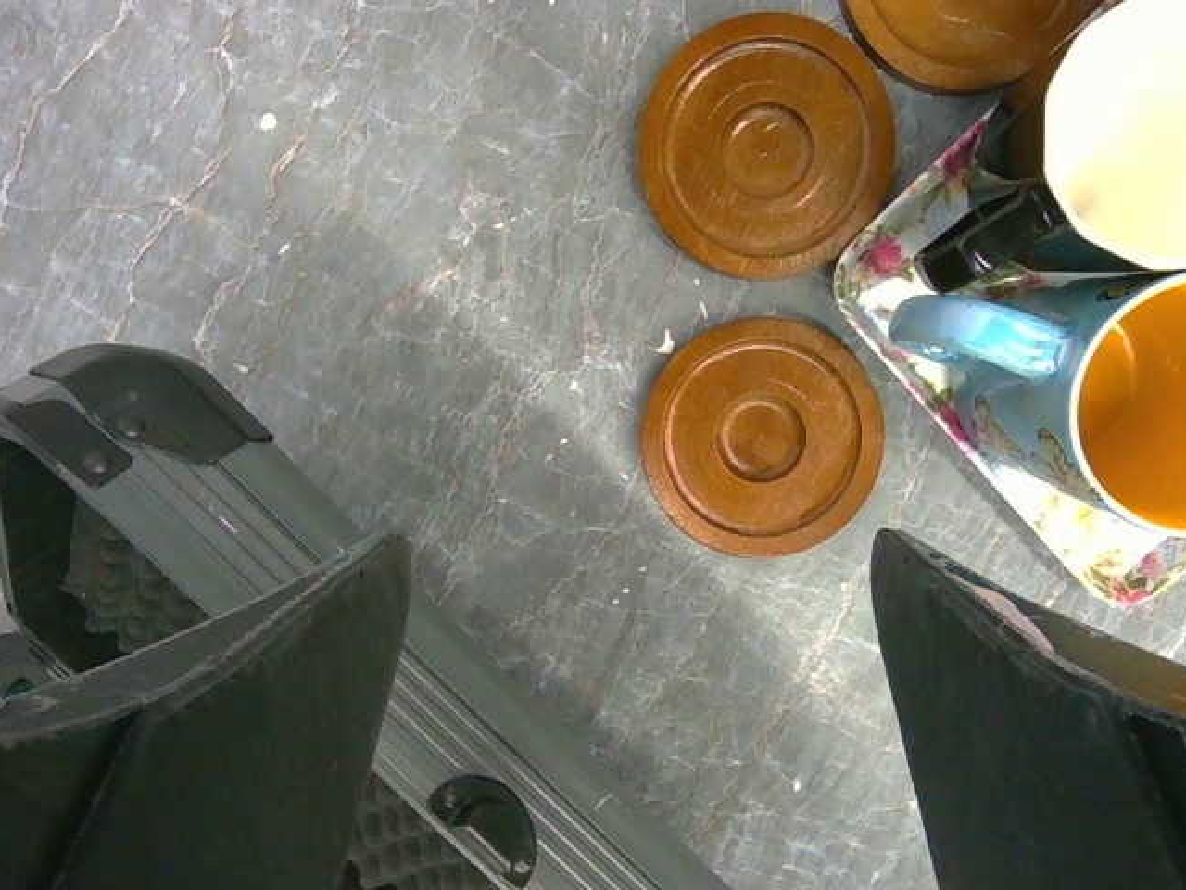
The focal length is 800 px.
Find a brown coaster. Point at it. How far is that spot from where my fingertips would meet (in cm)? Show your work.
Where the fingertips would meet: at (635, 548), depth ≈ 14.9 cm
Brown coaster: at (768, 130), depth ≈ 34.3 cm
Forward = object depth - fingertip depth = 34.3 - 14.9 = 19.4 cm
Right of the fingertips ≈ 5.4 cm
Down from the fingertips ≈ -15.4 cm
Distance = sqrt(forward^2 + right^2 + down^2) = sqrt(19.4^2 + 5.4^2 + (-15.4)^2) = 25.4 cm
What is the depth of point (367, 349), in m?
0.370
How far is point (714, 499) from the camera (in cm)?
36.8
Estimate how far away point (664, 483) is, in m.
0.366
